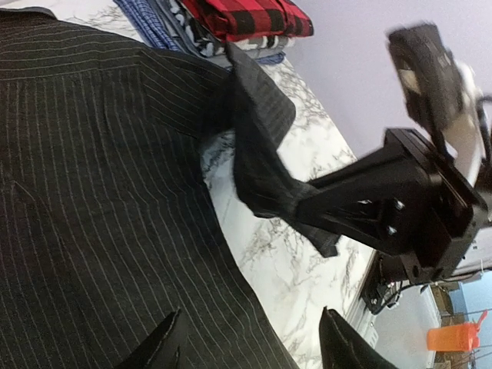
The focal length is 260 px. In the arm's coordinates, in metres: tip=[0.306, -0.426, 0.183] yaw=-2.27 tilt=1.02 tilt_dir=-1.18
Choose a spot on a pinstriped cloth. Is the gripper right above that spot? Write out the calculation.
Pinstriped cloth: pixel (113, 244)
Where the gripper would land: (148, 306)
Gap right in the picture: about -0.039 m
Gap up in the picture: about 0.054 m
Picture right, in the arm's axes = (cos(yaw), sin(yaw)) = (cos(-2.27), sin(-2.27)) = (-0.644, -0.765)
Picture up, in the arm's axes = (-sin(yaw), cos(yaw)) = (0.765, -0.644)
Move = gap right * picture right + gap up * picture up = -0.039 * (-0.644, -0.765) + 0.054 * (0.765, -0.644) = (0.066, -0.005) m
New position = tip + move = (0.306, -0.426) + (0.066, -0.005) = (0.372, -0.431) m
Distance to move = sqrt(0.066^2 + (-0.005)^2) = 0.066 m
Lined up (within 0.02 m)? 0.066 >= 0.02, so no
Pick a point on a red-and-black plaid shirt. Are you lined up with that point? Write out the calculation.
Red-and-black plaid shirt: pixel (233, 19)
Where the gripper would land: (148, 306)
Gap right in the picture: about 0.016 m
Gap up in the picture: about 0.306 m
Picture right, in the arm's axes = (cos(yaw), sin(yaw)) = (cos(-2.27), sin(-2.27)) = (-0.644, -0.765)
Picture up, in the arm's axes = (-sin(yaw), cos(yaw)) = (0.765, -0.644)
Move = gap right * picture right + gap up * picture up = 0.016 * (-0.644, -0.765) + 0.306 * (0.765, -0.644) = (0.224, -0.209) m
New position = tip + move = (0.306, -0.426) + (0.224, -0.209) = (0.530, -0.635) m
Distance to move = sqrt(0.224^2 + (-0.209)^2) = 0.306 m
Lined up (within 0.02 m)? 0.306 >= 0.02, so no
